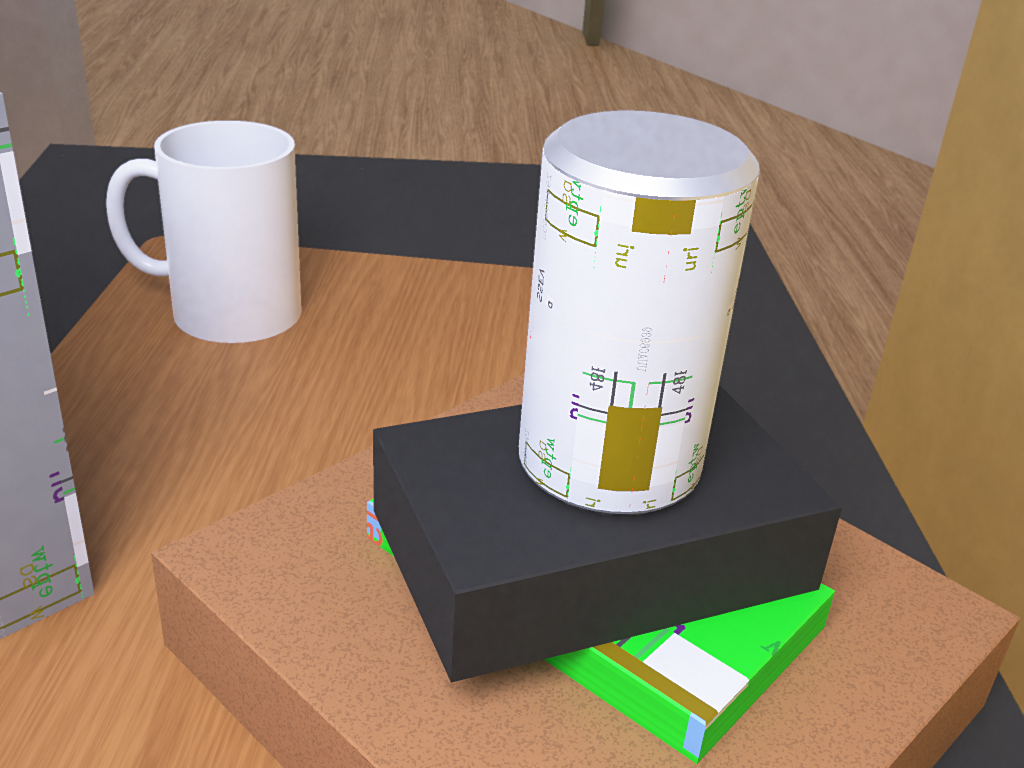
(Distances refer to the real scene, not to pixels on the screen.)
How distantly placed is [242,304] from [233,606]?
28.7 centimetres

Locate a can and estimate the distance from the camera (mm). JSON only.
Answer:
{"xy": [631, 306], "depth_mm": 332}

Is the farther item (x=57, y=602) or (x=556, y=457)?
(x=57, y=602)

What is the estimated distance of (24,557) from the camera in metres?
0.453

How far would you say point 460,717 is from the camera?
0.378 m

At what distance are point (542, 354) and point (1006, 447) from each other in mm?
626

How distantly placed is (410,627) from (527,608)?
0.233ft

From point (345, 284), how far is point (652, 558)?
17.03 inches

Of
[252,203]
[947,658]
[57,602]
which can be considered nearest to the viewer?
[947,658]

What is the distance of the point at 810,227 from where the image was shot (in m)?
2.446

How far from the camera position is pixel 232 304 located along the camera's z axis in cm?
66.3

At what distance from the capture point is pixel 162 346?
2.191 ft

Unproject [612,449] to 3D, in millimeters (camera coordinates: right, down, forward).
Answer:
(32, 21, 359)

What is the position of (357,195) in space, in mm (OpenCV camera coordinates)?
(-122, -149, 881)

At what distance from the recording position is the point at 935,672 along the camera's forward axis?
0.410 metres

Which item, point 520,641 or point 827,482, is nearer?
point 520,641

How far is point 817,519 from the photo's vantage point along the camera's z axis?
39.0cm

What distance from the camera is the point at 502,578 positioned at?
13.73 inches
